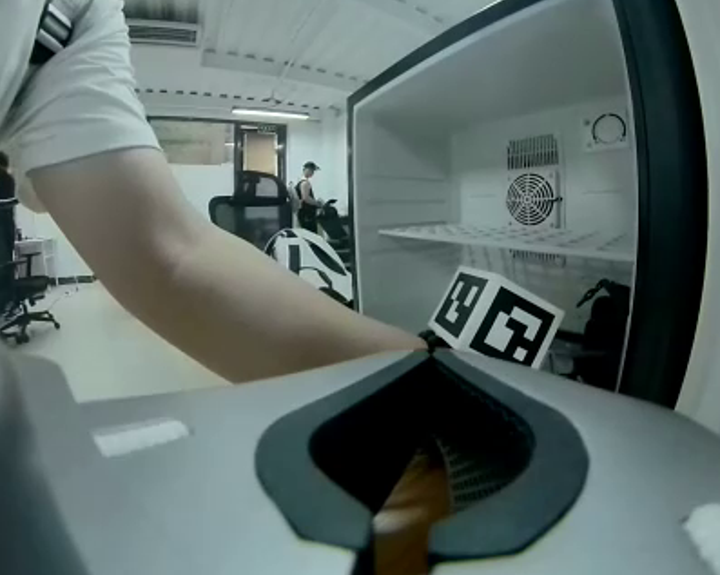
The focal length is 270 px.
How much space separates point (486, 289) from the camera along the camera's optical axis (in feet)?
0.613

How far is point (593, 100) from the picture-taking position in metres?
0.212

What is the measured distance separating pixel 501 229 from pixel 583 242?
0.171 meters

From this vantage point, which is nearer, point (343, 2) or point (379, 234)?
point (379, 234)

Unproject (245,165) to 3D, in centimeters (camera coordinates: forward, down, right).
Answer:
(426.7, -189.3, -197.8)

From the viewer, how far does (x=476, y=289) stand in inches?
7.85

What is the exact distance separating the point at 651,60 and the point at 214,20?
3567 millimetres

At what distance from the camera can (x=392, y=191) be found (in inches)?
16.94

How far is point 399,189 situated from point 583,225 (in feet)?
0.964

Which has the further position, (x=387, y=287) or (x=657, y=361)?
(x=387, y=287)

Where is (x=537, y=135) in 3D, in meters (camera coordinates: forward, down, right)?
(0.304, -0.220, 0.258)

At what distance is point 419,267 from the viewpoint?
0.489 meters

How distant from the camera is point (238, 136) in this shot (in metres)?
4.054

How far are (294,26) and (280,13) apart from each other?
0.260 m

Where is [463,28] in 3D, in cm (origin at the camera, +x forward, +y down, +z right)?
(16.6, -23.5, 8.3)

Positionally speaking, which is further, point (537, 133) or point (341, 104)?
point (341, 104)

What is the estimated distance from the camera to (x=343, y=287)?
1.299m

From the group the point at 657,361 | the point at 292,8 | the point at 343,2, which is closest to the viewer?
the point at 657,361

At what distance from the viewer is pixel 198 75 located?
9.712 feet

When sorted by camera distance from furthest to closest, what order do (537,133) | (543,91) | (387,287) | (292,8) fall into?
(292,8) > (387,287) > (537,133) > (543,91)

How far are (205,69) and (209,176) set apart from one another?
5.860ft

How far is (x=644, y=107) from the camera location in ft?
0.180

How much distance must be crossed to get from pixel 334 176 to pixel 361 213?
424.5 centimetres
